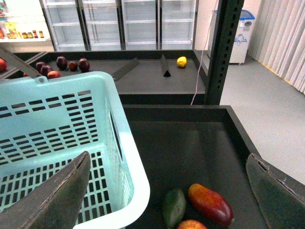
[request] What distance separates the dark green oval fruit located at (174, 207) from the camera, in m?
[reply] About 0.459 metres.
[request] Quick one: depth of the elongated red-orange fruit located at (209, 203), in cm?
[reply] Approximately 46.4 centimetres.
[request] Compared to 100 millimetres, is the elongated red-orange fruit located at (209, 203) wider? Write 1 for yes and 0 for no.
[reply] 0
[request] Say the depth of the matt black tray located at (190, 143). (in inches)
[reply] 28.2 inches or so.
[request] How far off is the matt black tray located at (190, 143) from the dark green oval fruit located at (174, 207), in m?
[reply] I'd say 0.299 metres.
